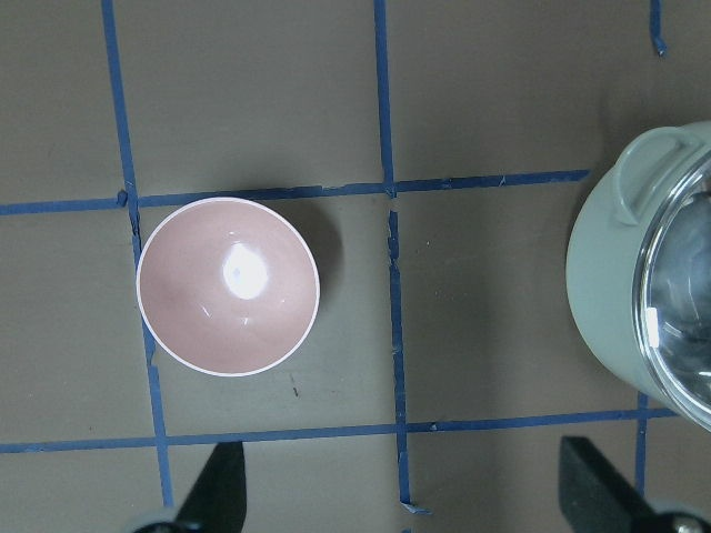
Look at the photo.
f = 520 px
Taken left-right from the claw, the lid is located twenty-six centimetres right.
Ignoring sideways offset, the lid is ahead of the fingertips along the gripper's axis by twenty-nine centimetres.
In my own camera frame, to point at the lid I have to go up.
